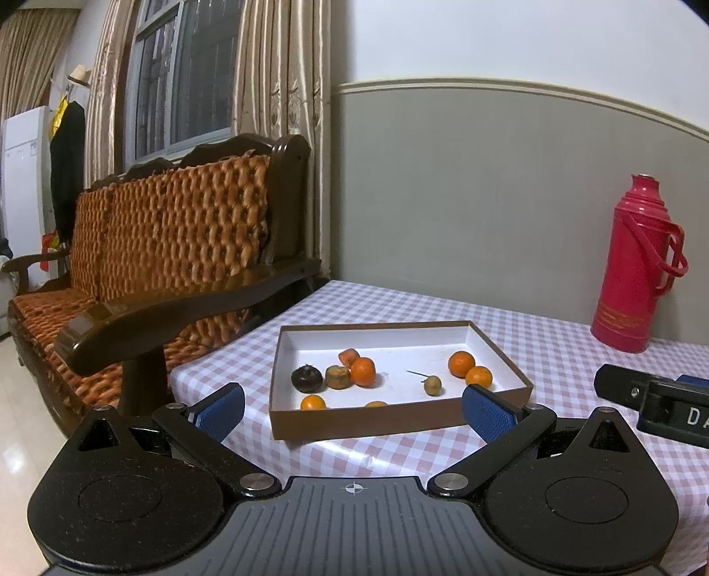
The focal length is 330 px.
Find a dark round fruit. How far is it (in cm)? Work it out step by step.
Location: (306, 379)
Endpoints: (296, 368), (318, 390)
Size in pixels = sqrt((318 - 296)^2 + (390 - 368)^2) = 31 px
Actual size: about 4.1 cm
Distance = focal length * actual size / size in pixels = 330 * 4.1 / 31 = 43.6 cm
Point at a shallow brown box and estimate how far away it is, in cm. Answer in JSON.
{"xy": [419, 347], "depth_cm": 55.6}
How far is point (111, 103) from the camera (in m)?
1.22
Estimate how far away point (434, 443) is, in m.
0.35
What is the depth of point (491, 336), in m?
0.60
